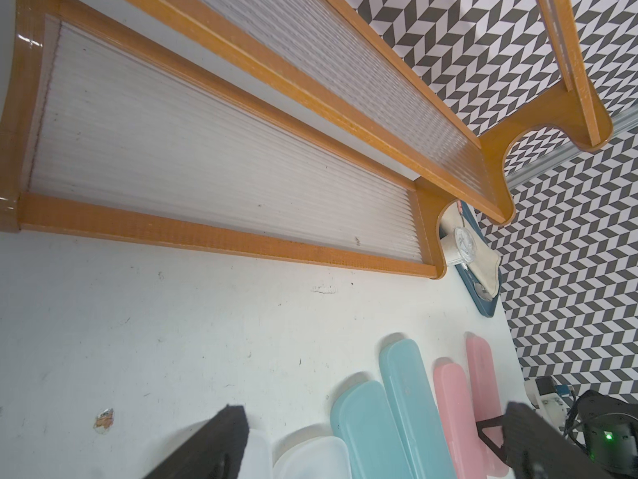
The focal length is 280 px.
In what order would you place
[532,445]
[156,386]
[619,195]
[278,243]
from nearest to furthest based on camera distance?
[532,445] → [156,386] → [278,243] → [619,195]

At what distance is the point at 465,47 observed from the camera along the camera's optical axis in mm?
419

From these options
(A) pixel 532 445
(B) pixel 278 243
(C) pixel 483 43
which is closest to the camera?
(A) pixel 532 445

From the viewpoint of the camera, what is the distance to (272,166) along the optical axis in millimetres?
342

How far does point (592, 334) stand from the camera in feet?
1.879

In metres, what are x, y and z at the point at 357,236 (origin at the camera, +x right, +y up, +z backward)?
(0.059, 0.004, -0.393)

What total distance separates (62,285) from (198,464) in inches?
7.67

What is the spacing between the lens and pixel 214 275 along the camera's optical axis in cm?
26.9

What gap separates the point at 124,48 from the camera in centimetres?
28.1

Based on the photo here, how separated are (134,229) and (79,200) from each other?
1.61 inches

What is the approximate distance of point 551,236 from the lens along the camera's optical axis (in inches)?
26.36

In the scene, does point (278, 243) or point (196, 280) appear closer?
point (196, 280)

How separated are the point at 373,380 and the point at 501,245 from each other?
68.4 centimetres

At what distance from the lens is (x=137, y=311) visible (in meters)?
0.226

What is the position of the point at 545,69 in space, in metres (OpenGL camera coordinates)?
(0.411, 0.292, -0.458)

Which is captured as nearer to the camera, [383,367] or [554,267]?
[383,367]

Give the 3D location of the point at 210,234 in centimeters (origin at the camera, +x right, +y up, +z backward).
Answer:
(-9.0, 0.3, -25.3)

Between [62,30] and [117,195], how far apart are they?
134 mm

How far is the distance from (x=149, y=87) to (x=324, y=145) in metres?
0.198

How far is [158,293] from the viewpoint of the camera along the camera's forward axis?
239 millimetres

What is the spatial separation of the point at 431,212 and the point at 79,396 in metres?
0.495

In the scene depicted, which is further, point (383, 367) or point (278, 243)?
point (383, 367)

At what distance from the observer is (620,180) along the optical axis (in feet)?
1.856
